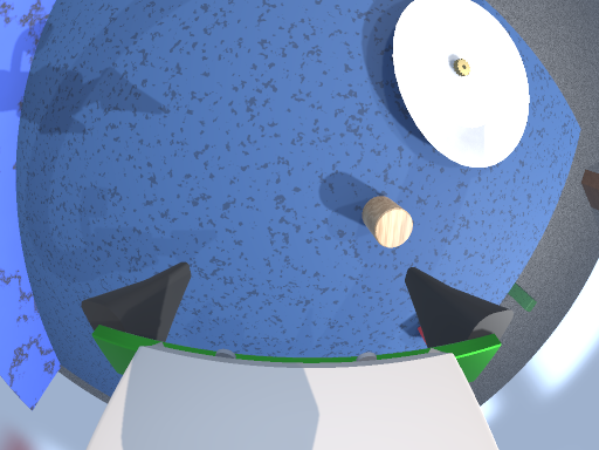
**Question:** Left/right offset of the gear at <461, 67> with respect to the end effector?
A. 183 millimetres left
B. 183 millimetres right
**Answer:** B. 183 millimetres right

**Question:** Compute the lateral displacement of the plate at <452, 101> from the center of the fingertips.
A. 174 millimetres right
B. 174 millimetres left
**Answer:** A. 174 millimetres right

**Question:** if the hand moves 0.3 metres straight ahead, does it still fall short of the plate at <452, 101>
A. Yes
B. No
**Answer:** B. No

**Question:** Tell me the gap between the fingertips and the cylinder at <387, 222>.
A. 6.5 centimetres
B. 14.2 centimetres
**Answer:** B. 14.2 centimetres

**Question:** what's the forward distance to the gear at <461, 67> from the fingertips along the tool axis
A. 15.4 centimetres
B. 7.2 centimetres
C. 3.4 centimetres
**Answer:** A. 15.4 centimetres

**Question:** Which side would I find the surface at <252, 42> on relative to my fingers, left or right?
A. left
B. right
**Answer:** A. left

